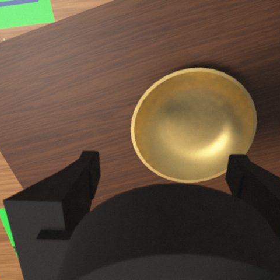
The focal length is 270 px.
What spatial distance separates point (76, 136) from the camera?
0.28 m

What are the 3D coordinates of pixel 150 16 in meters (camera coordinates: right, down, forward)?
(0.009, -0.105, 0.233)

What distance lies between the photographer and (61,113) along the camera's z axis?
27.2cm

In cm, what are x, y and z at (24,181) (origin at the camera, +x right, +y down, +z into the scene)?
(-13.0, 4.7, 30.9)

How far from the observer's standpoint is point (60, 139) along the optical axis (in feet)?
0.94

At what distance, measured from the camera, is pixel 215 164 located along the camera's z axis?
27.8 centimetres

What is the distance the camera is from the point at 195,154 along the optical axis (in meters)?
0.28

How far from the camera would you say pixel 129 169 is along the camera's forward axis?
0.984ft

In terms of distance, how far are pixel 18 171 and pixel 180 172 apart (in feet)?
0.58

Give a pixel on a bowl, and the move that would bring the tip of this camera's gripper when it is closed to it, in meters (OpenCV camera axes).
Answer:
(193, 124), offset (0.038, -0.032, 0.093)

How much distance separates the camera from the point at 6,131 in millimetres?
282

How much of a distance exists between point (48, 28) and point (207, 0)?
137 mm

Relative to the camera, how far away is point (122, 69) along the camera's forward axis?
0.25 meters
